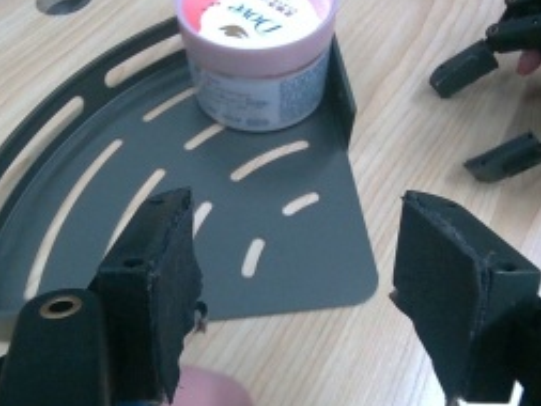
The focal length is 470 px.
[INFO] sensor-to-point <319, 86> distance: 300 mm
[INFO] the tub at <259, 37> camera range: 256 mm
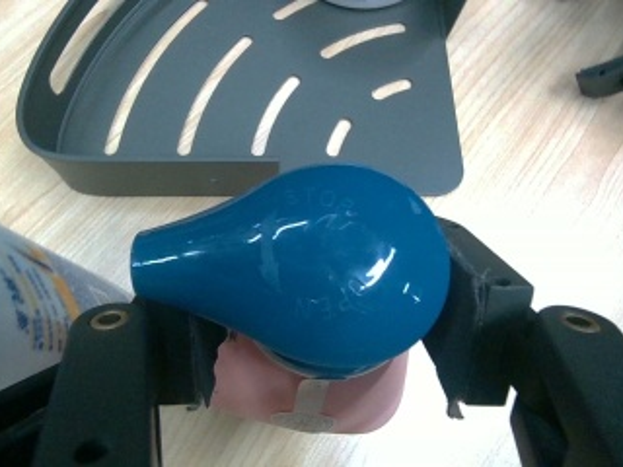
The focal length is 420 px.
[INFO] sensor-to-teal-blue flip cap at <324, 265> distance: 76 mm
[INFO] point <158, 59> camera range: 244 mm
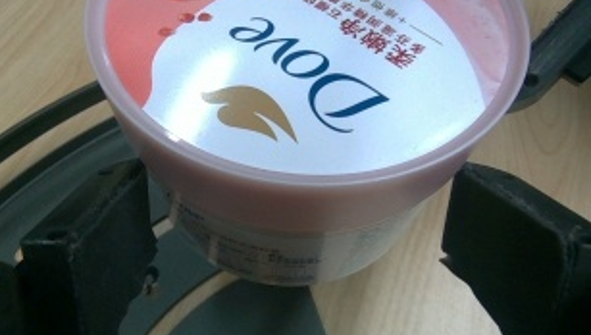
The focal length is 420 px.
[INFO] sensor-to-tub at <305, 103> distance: 73 mm
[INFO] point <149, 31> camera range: 78 mm
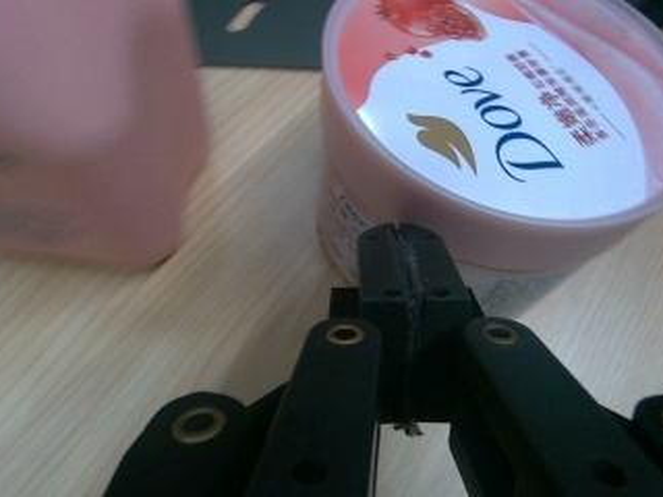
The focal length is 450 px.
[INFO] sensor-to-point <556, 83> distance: 110 mm
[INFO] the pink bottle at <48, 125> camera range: 93 mm
